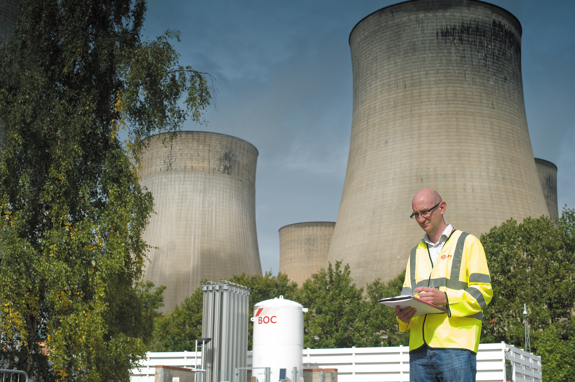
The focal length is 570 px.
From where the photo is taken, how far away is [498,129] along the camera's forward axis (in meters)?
21.0

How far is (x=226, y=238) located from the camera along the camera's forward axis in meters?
27.7

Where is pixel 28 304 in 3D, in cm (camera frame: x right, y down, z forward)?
(-359, 158, 794)

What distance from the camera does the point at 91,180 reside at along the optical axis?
28.4ft

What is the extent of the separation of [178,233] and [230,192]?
3.31 m

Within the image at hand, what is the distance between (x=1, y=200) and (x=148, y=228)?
68.5 feet

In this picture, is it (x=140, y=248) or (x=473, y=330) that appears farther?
(x=140, y=248)

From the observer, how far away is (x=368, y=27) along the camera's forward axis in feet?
76.2

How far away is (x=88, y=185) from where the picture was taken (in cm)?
847

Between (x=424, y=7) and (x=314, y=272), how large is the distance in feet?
67.3

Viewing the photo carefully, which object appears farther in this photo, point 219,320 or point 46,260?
point 219,320

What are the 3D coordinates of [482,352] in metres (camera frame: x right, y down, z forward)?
(3.81, 3.17, 11.20)

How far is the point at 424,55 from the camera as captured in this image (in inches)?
872

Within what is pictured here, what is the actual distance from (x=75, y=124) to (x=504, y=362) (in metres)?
8.67

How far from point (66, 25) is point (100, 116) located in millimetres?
1486

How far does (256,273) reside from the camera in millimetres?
28891

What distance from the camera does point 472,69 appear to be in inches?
858

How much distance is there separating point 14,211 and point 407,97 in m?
16.6

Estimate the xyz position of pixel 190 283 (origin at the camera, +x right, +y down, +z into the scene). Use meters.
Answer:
(-4.65, 4.44, 27.45)

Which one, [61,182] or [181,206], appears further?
[181,206]

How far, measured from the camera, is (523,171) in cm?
2089

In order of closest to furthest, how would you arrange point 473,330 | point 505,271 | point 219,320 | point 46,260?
1. point 473,330
2. point 46,260
3. point 219,320
4. point 505,271

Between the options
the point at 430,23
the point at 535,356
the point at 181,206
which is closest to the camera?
the point at 535,356
